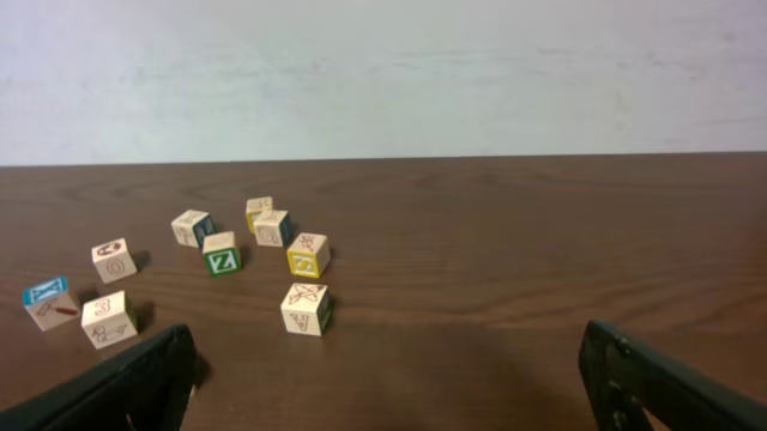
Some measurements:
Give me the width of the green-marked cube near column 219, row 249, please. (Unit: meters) 0.031 m
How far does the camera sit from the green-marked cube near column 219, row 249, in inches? Approximately 14.5 in.
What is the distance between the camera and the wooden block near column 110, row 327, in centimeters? That's 30.7 cm.
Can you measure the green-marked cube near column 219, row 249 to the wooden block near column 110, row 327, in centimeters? That's roughly 10.5 cm.
